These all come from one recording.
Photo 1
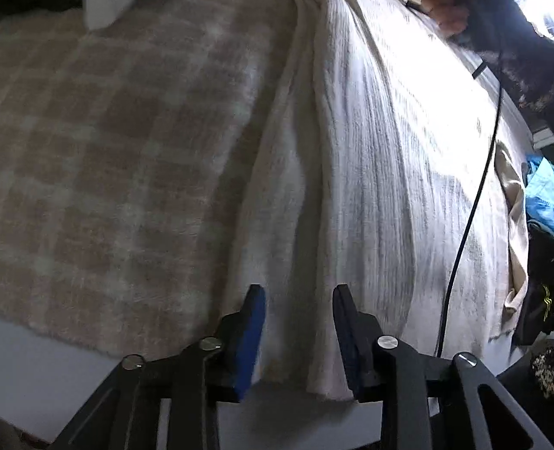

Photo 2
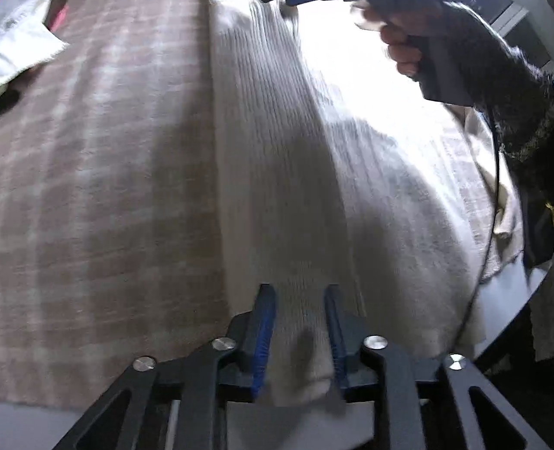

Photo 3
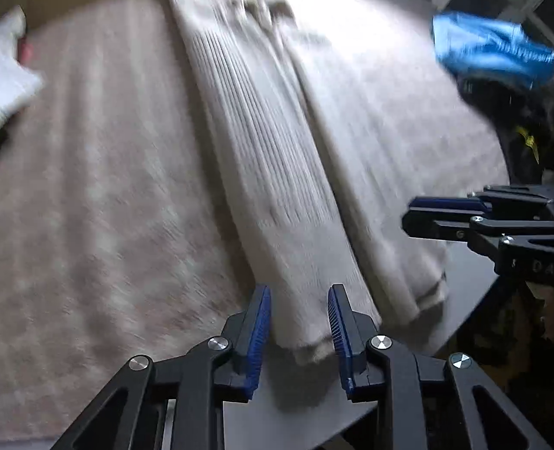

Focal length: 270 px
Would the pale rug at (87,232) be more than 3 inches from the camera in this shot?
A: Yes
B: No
A: Yes

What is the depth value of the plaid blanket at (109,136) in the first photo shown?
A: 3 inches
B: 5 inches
B: 5 inches

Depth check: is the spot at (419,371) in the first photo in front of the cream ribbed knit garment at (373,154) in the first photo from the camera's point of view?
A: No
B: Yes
B: Yes

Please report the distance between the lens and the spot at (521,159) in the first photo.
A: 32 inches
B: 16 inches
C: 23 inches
B: 16 inches

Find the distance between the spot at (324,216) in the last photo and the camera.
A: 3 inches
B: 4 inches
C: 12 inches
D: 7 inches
D: 7 inches

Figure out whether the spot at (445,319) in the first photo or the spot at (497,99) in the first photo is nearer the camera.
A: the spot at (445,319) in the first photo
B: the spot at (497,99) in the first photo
A: the spot at (445,319) in the first photo

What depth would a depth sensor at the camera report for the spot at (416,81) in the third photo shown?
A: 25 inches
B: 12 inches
B: 12 inches

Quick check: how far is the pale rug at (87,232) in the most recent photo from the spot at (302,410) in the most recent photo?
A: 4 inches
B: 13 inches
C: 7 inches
C: 7 inches

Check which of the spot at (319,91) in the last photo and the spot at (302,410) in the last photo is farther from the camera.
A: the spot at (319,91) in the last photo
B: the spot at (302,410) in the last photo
A: the spot at (319,91) in the last photo

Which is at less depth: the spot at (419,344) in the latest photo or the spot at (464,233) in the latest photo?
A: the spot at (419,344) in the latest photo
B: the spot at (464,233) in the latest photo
B: the spot at (464,233) in the latest photo

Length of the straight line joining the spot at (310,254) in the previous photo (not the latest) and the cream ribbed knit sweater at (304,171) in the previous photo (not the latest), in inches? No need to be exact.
2 inches

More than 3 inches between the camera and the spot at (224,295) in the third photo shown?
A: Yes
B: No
A: Yes

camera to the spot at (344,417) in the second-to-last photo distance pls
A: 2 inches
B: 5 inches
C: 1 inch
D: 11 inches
B: 5 inches

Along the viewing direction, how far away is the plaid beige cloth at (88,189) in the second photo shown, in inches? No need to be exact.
5 inches

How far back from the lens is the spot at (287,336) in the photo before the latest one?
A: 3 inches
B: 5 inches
B: 5 inches

